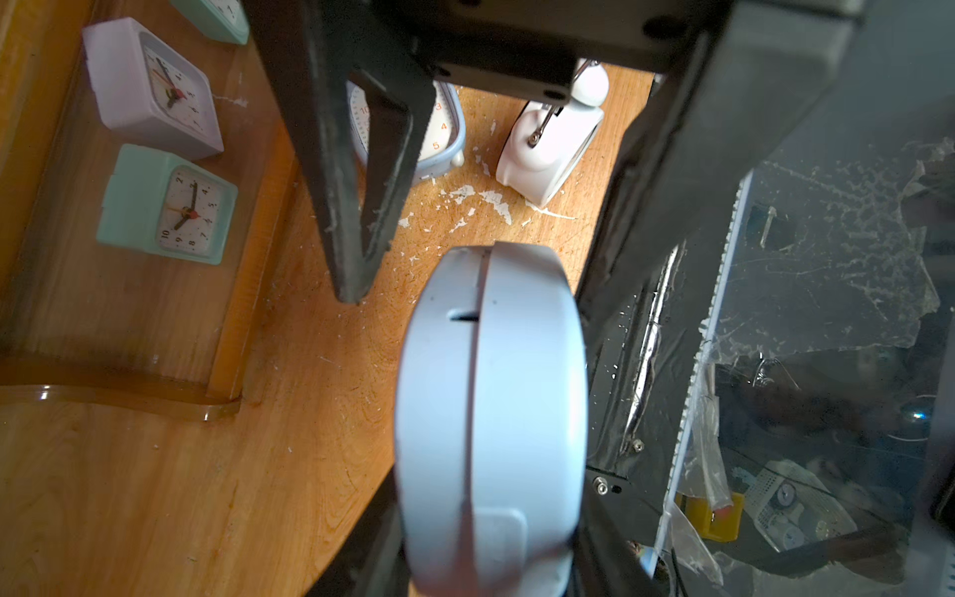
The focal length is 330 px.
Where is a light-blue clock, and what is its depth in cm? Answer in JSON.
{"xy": [491, 413], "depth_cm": 6.7}
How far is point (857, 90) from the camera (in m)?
0.363
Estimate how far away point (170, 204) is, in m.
0.208
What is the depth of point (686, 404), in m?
0.323
